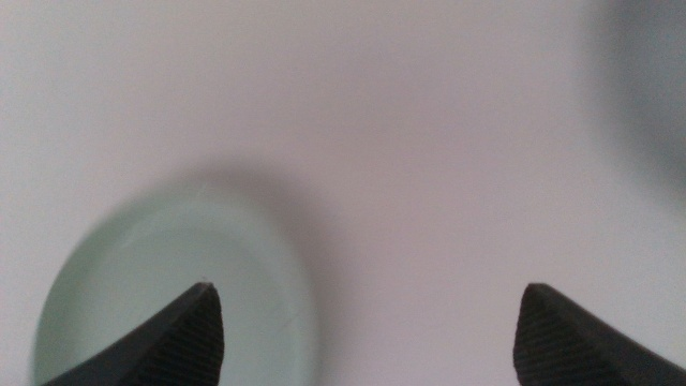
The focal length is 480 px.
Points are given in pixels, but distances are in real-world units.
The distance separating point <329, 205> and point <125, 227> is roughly 140 mm.
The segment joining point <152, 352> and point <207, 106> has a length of 257 mm.
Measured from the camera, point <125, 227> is 322 mm away.
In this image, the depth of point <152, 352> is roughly 84 mm.
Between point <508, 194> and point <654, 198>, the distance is 69 mm.
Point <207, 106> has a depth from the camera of 320 mm.
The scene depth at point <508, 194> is 264 mm.
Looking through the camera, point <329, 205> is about 289 mm away.
